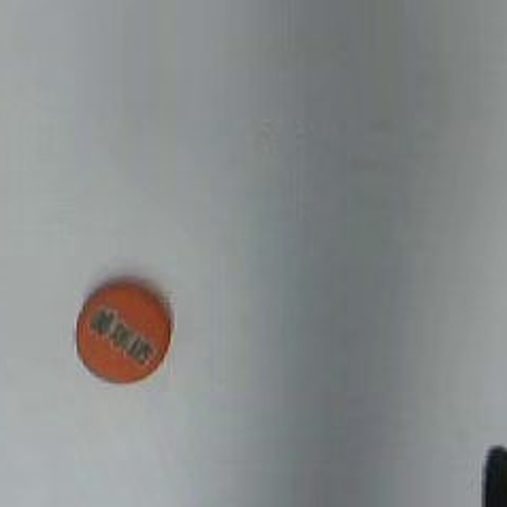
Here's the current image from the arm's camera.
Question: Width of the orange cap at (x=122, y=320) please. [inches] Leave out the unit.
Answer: 1.1

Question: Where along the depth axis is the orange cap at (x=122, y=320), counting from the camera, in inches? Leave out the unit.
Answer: 12.7

